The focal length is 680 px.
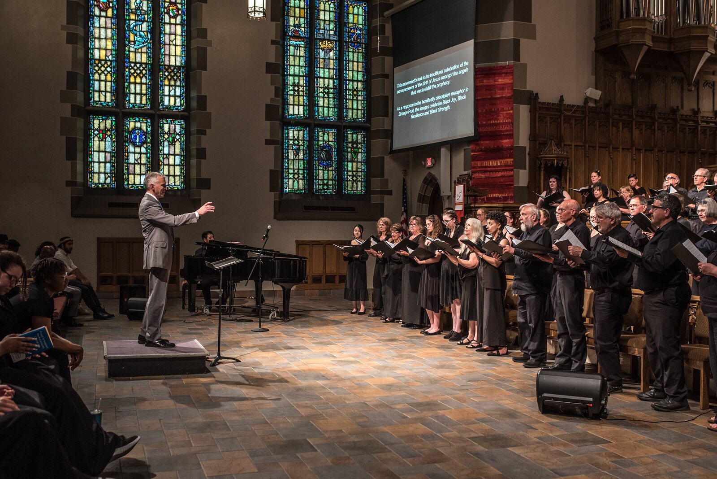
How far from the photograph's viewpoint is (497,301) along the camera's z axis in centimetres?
704

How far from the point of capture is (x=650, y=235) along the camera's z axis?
6309 mm

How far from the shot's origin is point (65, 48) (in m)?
12.1

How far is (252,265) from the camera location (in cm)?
953

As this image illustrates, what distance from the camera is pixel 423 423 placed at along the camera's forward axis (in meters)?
4.46

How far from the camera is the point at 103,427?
4293mm

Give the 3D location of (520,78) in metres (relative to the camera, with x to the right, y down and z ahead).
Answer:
(2.70, -2.68, 11.28)

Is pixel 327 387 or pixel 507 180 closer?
pixel 327 387

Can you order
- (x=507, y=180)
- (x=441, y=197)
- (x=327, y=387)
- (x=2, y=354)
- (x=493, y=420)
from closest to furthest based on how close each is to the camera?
(x=2, y=354), (x=493, y=420), (x=327, y=387), (x=507, y=180), (x=441, y=197)

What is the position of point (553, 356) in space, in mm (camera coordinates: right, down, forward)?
(1995, 1201, 6922)

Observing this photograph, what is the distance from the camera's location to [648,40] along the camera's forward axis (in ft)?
37.6

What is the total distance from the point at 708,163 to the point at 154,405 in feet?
36.7

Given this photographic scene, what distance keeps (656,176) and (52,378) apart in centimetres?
1124

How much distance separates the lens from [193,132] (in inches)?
512

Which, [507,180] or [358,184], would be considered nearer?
[507,180]

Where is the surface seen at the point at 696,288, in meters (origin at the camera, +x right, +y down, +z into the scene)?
(2.90, 0.42, 5.80)

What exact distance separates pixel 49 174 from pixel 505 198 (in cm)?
802

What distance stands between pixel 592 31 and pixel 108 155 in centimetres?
921

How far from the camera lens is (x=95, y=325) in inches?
357

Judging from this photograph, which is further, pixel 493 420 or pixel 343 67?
pixel 343 67

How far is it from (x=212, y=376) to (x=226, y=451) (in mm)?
2107

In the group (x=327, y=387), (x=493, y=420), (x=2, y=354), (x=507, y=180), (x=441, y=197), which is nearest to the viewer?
(x=2, y=354)

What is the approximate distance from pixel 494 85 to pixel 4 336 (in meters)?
9.24
